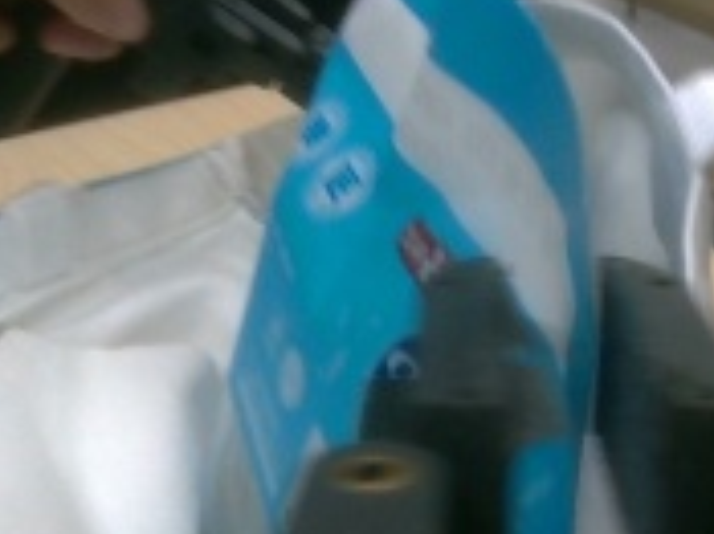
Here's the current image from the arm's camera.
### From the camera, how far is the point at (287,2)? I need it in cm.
32.8 centimeters.

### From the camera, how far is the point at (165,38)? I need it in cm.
28.8 centimeters.

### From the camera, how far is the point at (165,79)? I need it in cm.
29.1 centimeters.

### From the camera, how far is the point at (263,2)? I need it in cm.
32.3 centimeters.

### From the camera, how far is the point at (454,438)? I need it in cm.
7.6 centimeters.

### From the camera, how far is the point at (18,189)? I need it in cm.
56.9 centimeters.

